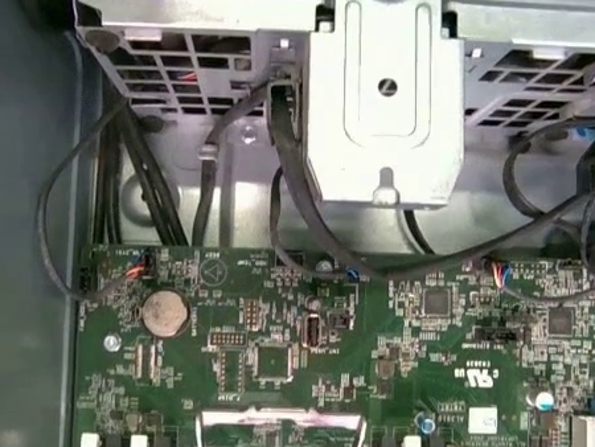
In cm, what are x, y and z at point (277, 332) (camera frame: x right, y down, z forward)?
(-0.9, 4.9, 23.4)

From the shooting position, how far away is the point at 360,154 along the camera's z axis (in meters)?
0.16

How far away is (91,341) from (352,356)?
0.12 metres

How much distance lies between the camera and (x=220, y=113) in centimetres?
24.7

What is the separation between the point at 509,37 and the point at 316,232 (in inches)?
3.41

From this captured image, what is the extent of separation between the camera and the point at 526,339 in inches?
9.47

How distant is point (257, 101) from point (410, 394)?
0.14 meters

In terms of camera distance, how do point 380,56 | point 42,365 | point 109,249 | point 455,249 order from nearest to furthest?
point 380,56 → point 42,365 → point 109,249 → point 455,249

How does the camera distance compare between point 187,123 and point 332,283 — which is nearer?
point 332,283

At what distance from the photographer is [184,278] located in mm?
234

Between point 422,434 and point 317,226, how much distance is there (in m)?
0.12

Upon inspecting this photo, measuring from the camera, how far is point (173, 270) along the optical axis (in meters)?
0.23

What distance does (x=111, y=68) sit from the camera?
0.646 ft

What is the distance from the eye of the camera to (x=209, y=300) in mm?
233

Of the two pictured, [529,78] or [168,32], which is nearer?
[168,32]

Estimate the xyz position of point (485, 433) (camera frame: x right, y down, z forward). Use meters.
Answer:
(0.086, 0.095, 0.236)

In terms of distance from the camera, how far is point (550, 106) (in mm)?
232

